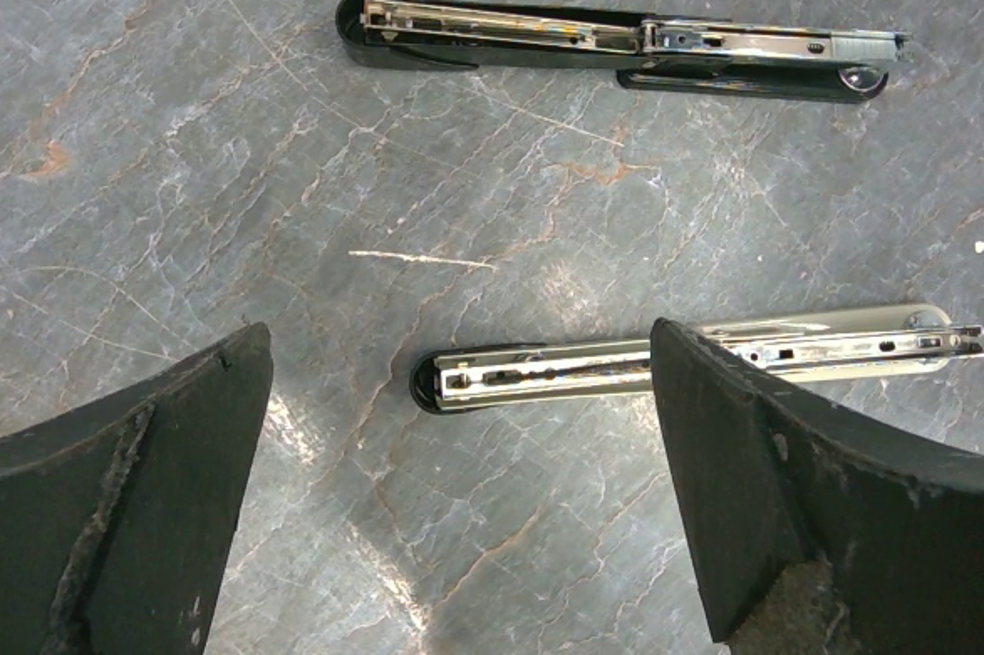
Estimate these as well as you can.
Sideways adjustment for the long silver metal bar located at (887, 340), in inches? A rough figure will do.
right 8

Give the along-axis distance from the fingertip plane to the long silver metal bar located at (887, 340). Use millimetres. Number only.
91

